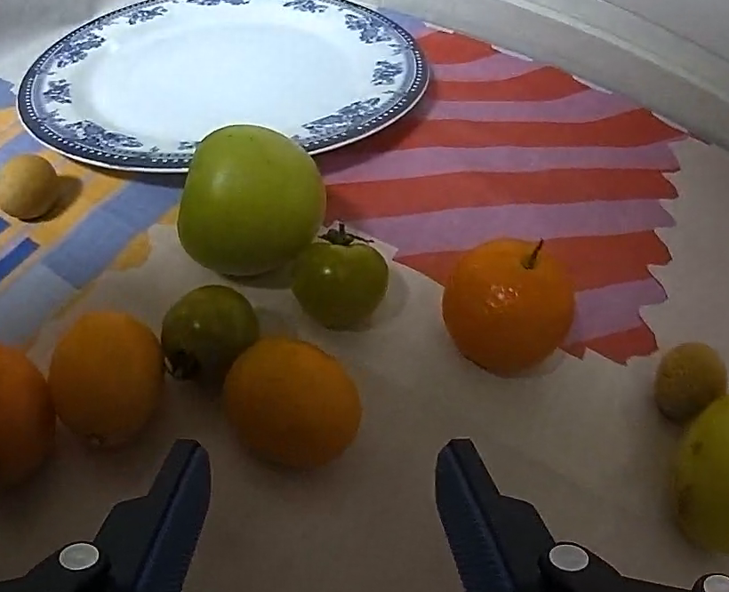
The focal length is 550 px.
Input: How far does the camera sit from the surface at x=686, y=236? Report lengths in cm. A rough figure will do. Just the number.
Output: 23
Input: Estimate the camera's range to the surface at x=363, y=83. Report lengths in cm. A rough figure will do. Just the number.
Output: 26
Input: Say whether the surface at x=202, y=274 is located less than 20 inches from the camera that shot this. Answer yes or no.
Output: Yes.
